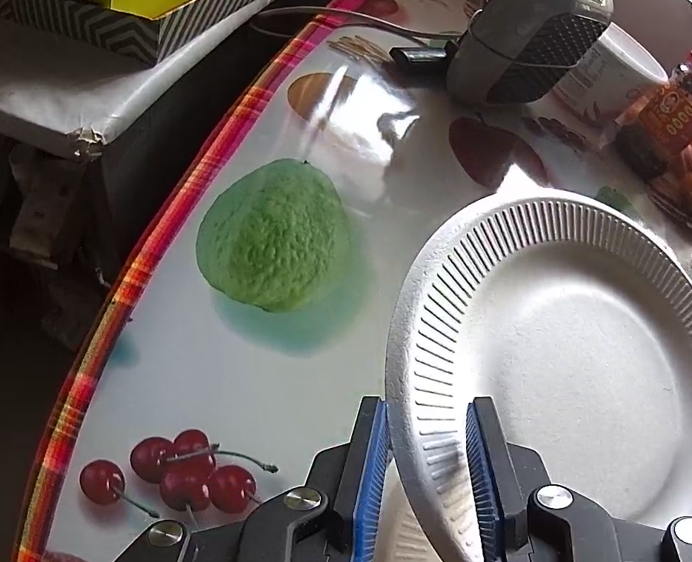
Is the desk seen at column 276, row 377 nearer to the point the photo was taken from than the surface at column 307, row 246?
yes
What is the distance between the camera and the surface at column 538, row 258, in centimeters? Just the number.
16.2
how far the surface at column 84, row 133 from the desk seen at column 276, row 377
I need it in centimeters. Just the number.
18.2
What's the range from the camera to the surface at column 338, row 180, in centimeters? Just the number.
24.9
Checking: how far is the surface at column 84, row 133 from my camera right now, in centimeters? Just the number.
22.6
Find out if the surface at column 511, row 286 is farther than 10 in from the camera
no
